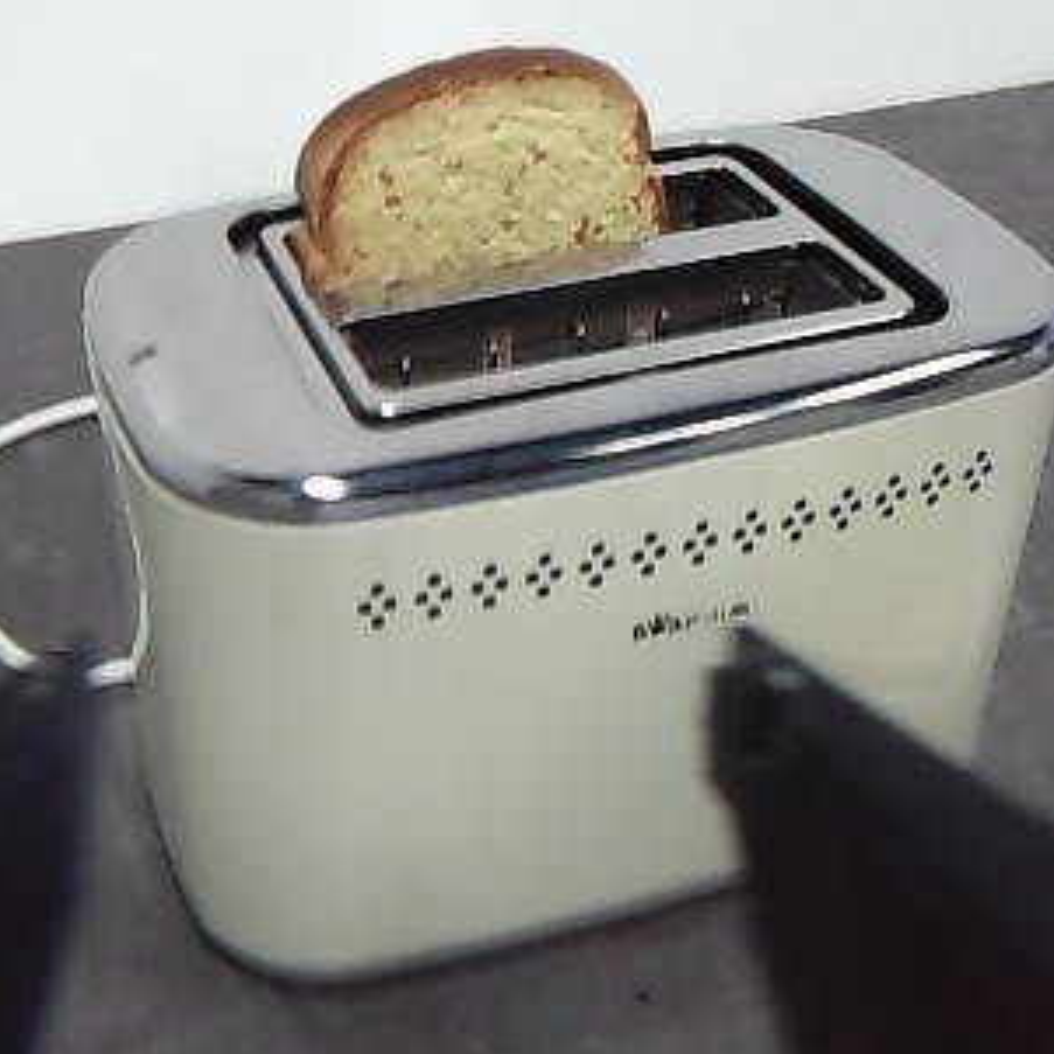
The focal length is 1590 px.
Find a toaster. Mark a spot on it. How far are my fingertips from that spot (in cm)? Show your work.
Where the fingertips would meet: at (407, 683), depth ≈ 13.3 cm
Toaster: at (456, 537), depth ≈ 35.5 cm
Forward = object depth - fingertip depth = 35.5 - 13.3 = 22.2 cm
Right of the fingertips ≈ 1.1 cm
Down from the fingertips ≈ 1.2 cm
Total distance = sqrt(forward^2 + right^2 + down^2) = sqrt(22.2^2 + 1.1^2 + 1.2^2) = 22.3 cm
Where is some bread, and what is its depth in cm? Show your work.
Location: (502, 159)
Opposite edges: (304, 212), (646, 121)
Span in pixels = sqrt((646 - 304)^2 + (212 - 121)^2) = 354 px
Physical span ≈ 9.7 cm
Depth = focal length * physical span / span in pixels = 1590 * 9.7 / 354 = 43.6 cm
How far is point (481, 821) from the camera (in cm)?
40.6
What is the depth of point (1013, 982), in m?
0.081
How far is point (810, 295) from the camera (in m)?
0.424
